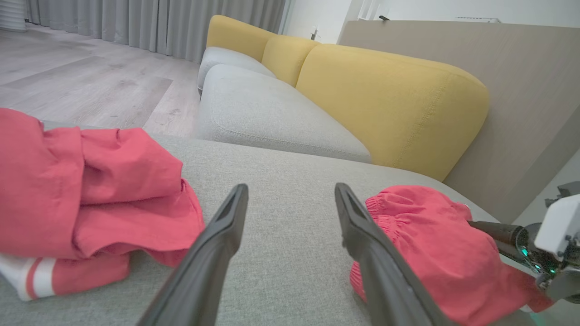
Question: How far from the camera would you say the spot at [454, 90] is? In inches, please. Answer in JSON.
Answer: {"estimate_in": 25.7}

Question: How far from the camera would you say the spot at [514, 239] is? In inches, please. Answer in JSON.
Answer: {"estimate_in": 9.1}

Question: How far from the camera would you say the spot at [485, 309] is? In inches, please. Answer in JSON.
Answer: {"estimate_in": 7.7}

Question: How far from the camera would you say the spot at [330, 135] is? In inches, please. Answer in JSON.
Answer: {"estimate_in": 28.2}

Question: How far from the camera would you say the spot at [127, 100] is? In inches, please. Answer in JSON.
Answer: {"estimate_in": 51.7}

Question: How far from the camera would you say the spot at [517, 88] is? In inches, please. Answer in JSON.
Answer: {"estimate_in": 27.3}

